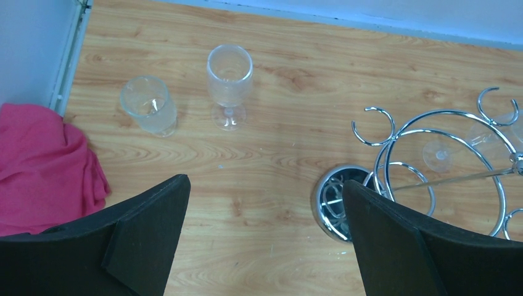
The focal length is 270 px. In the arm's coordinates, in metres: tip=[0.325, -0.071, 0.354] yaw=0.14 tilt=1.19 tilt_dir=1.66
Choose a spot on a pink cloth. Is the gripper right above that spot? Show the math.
Pink cloth: pixel (43, 166)
Spot straight below the gripper: (240, 220)
Error right in the picture ≈ -0.301 m
Error up in the picture ≈ 0.063 m
Picture right, in the arm's axes = (cos(yaw), sin(yaw)) = (cos(0.14), sin(0.14)) = (0.990, 0.140)
Picture up, in the arm's axes = (-sin(yaw), cos(yaw)) = (-0.140, 0.990)
Move = error right * picture right + error up * picture up = -0.301 * (0.990, 0.140) + 0.063 * (-0.140, 0.990) = (-0.307, 0.020) m
Target = tip + move = (0.325, -0.071) + (-0.307, 0.020) = (0.018, -0.051) m
Distance to move = sqrt((-0.307)^2 + 0.020^2) = 0.308 m
Lined up (within 0.02 m)? 0.308 >= 0.02, so no
